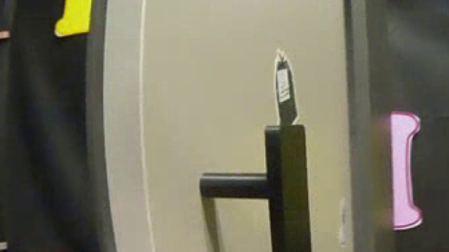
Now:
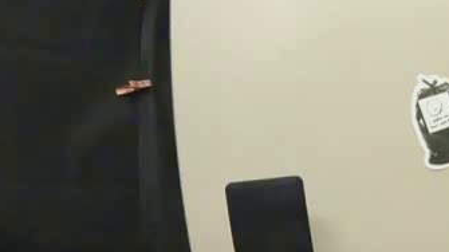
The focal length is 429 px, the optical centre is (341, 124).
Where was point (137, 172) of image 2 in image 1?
out of view
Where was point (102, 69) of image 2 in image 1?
out of view
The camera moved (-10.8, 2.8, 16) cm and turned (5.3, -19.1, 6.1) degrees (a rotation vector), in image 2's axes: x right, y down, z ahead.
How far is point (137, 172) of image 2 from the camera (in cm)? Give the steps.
Same point in image 1: out of view, so can't triangulate
Depth ≈ 106.5 cm
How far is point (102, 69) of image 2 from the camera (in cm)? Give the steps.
Same point in image 1: out of view, so can't triangulate
Depth ≈ 107.4 cm
